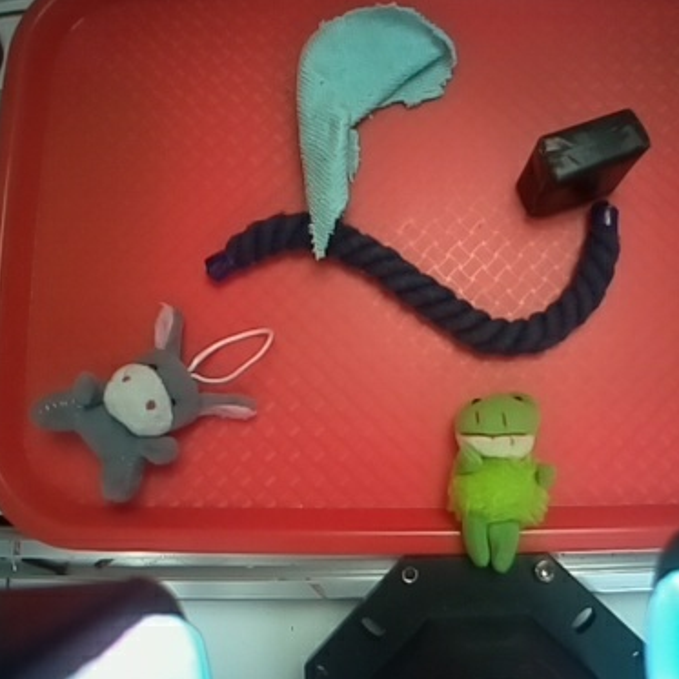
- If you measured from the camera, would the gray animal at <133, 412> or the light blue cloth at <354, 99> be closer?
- the gray animal
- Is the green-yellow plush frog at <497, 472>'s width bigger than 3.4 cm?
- yes
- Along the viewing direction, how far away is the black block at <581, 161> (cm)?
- roughly 27.2 cm
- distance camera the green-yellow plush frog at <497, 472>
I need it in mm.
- roughly 261 mm
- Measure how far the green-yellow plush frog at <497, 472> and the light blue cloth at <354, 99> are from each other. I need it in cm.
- roughly 19.8 cm
